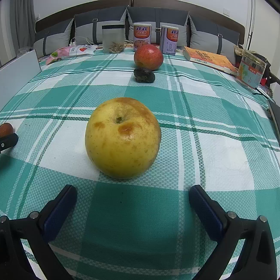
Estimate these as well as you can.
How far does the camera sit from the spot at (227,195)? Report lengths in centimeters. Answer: 10.3 centimeters
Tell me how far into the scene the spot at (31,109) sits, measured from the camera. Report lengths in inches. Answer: 7.2 inches
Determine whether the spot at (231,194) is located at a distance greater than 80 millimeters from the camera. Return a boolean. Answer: True
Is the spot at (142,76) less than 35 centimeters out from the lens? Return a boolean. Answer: True
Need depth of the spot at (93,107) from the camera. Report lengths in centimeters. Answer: 18.0 centimeters
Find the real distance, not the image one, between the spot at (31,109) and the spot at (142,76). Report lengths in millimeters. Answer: 217 millimeters
